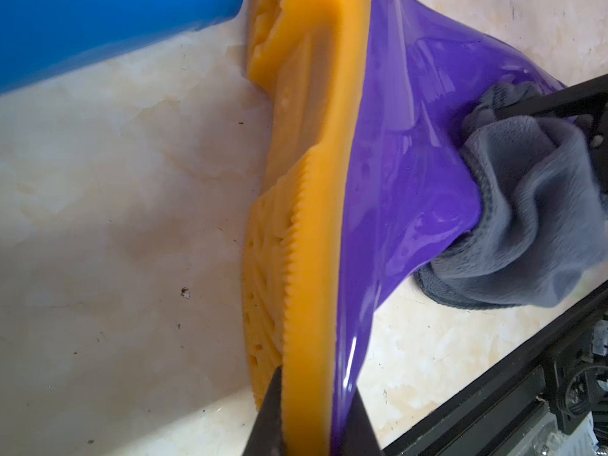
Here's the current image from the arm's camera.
Query: Given the spot at pixel x=152, y=285 and the spot at pixel x=450, y=39, return the one farther from the camera.
Result: It would be the spot at pixel x=450, y=39.
Query: From where this photo was taken, how far away is the spot at pixel x=562, y=290?
Result: Roughly 16.2 centimetres.
Query: Give me the depth of the spot at pixel x=511, y=193.
Result: It's 16.0 centimetres away.
Query: Is the spot at pixel x=556, y=186 in front of the spot at pixel x=531, y=428, as seen from the camera? Reply YES or NO.
Result: YES.
Query: Compute the depth of the spot at pixel x=596, y=138 in camera coordinates.
Result: About 16.4 centimetres from the camera.
